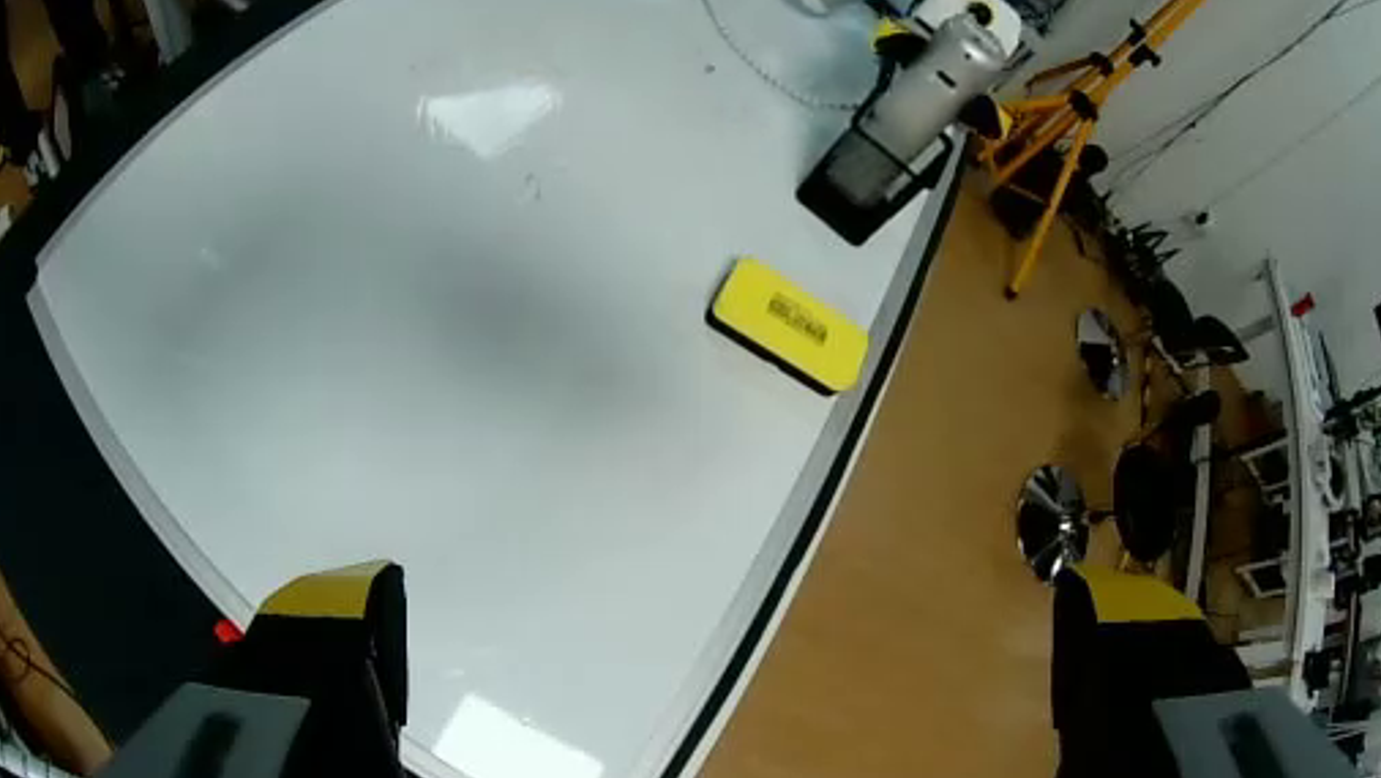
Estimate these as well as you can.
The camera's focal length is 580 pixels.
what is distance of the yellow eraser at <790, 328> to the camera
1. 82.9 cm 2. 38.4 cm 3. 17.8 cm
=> 2. 38.4 cm
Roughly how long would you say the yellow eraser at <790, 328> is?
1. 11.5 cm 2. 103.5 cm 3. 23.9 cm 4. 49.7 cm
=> 1. 11.5 cm
